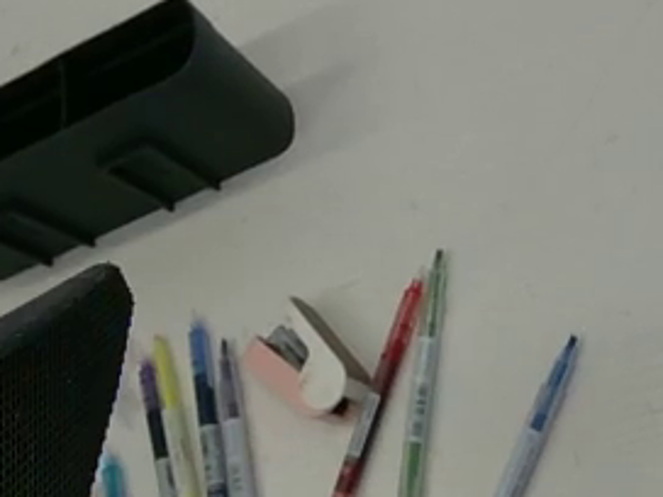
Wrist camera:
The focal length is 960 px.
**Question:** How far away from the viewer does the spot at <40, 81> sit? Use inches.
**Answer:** 20.5

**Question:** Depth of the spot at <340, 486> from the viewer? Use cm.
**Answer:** 45.6

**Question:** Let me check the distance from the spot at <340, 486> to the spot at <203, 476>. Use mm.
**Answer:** 83

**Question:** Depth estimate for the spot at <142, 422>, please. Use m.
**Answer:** 0.533

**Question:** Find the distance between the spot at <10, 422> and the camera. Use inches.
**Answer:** 4.4

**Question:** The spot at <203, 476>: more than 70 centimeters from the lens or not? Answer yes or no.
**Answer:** No

